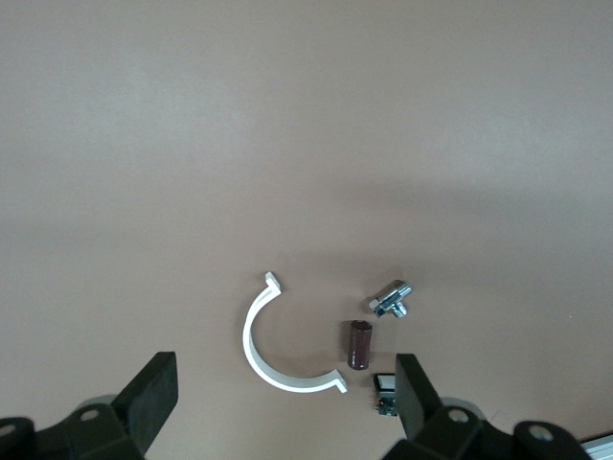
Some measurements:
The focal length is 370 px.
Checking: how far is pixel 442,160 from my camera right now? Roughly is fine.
0.47 meters
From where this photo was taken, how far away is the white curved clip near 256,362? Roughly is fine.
0.50 meters
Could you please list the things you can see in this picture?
I can see a white curved piece, a dark brownish-red cylinder, a shiny metal fitting, a small dark and silver object partly hidden by the gripper, and black gripper fingers on a plain surface.
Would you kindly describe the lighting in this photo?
The lighting is soft and rather dim, with faint shadows on the surface.
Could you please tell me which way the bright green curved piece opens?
The curved piece is actually white, not bright green, and it opens toward the upper right.
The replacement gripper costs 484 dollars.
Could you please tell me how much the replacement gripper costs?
484 dollars
